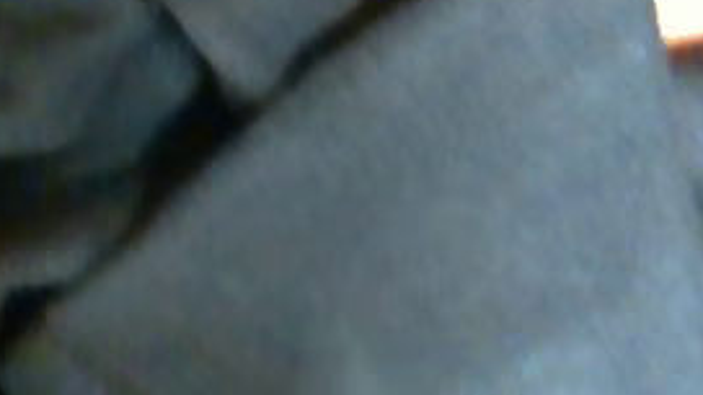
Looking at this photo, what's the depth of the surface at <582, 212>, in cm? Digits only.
17.5
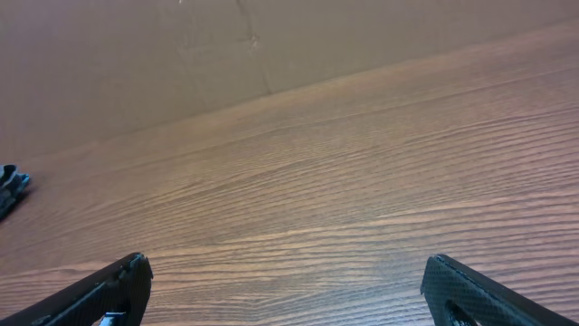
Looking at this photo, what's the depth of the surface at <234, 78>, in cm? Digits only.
60.7
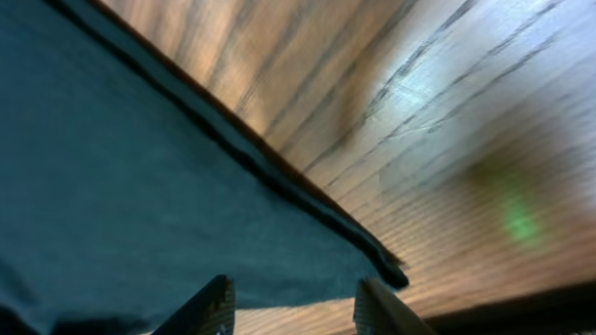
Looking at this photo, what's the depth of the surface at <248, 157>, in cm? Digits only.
11.1
